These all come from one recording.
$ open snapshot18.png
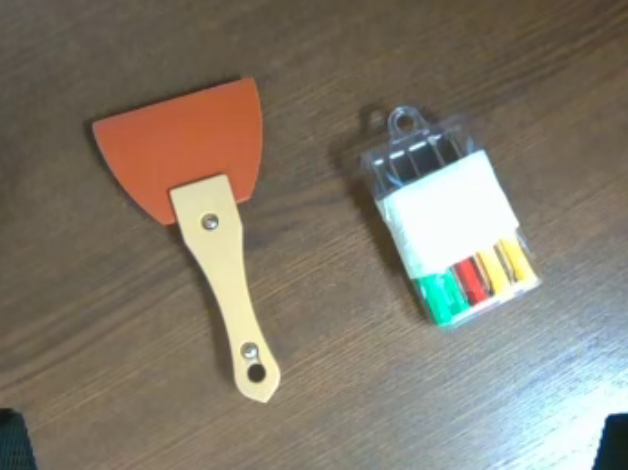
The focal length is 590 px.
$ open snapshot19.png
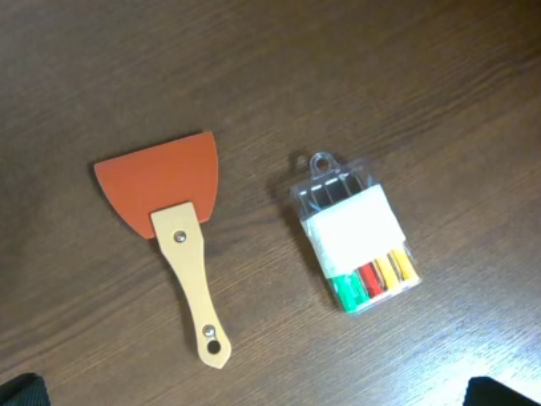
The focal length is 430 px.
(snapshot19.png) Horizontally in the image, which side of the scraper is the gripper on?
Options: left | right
right
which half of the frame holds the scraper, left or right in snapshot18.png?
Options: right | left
left
